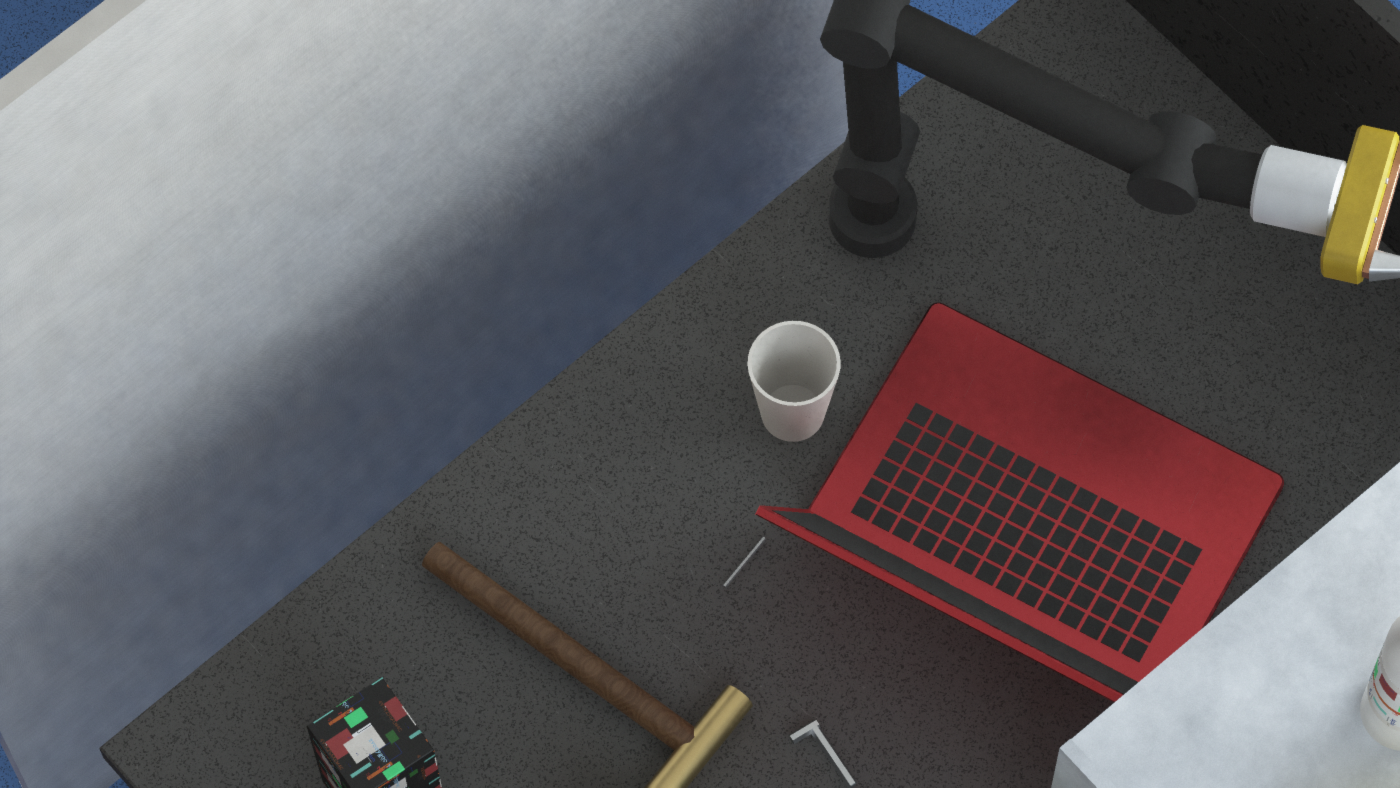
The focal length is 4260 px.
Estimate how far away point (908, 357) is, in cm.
351.4
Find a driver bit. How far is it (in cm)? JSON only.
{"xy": [744, 562], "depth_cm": 345.3}
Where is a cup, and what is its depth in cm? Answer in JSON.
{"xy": [793, 378], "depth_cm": 350.4}
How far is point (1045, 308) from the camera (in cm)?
354.3
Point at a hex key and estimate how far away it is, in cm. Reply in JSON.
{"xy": [826, 749], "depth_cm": 338.4}
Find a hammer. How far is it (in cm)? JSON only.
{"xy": [599, 673], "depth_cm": 339.3}
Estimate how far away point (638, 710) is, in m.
3.38
